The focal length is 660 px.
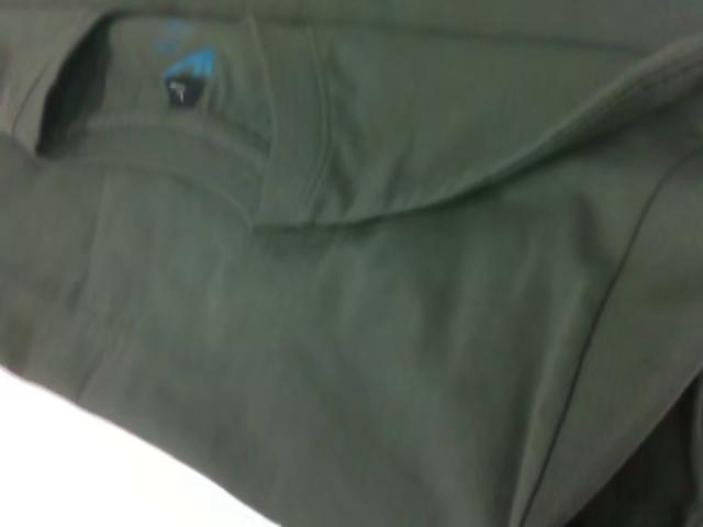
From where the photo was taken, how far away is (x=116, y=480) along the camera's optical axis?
31.9cm

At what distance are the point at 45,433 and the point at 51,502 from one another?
0.114 feet

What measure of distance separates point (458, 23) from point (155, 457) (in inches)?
8.95

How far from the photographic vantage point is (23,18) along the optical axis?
1.268ft

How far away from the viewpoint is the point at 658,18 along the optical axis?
217 millimetres

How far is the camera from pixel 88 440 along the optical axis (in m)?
0.331

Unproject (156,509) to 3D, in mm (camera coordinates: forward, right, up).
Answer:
(303, -91, -110)

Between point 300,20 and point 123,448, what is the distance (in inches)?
8.45

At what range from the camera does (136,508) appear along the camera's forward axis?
0.309 meters

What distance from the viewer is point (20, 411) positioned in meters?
0.359

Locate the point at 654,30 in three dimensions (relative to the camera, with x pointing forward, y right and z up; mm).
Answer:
(217, 96, 76)

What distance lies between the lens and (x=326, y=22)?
290mm

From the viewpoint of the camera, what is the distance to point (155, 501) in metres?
0.304

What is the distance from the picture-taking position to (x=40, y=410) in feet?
1.152

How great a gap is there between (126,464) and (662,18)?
0.287 metres

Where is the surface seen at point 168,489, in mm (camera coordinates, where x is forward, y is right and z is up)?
(300, -85, -100)
